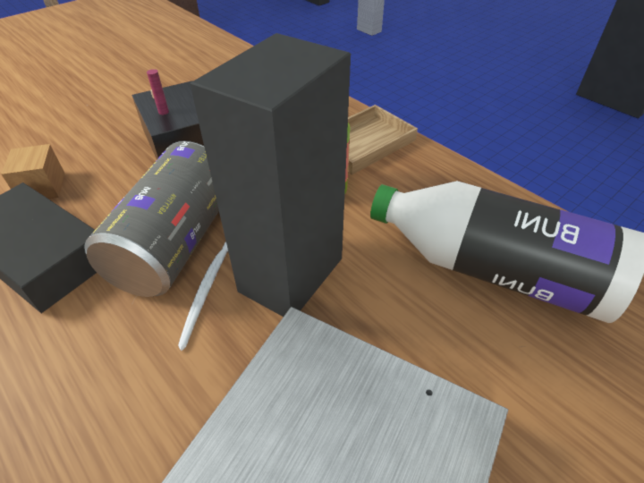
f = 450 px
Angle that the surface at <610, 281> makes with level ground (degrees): 55
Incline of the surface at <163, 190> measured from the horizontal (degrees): 16
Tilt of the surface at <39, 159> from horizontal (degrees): 1
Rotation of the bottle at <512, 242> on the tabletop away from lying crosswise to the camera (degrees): 26
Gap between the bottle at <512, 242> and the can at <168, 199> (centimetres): 12.5
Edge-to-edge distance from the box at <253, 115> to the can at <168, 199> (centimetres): 3.9
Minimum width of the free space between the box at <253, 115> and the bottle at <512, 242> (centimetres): 3.1
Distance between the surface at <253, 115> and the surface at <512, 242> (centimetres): 19.8
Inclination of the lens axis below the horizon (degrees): 46
